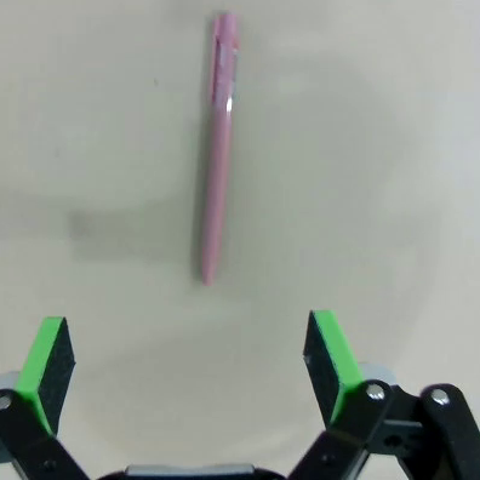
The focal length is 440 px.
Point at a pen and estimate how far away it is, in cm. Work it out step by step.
Location: (218, 147)
Edge pixels: (211, 280), (226, 13)
Size in the image = sqrt((226 - 211)**2 + (280 - 13)**2) = 267 px
Real size ~ 13.9 cm
Distance = focal length * real size / size in the image = 440 * 13.9 / 267 = 22.9 cm
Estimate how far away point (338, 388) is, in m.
0.10
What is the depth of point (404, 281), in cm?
25.5
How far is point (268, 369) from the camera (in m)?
0.27
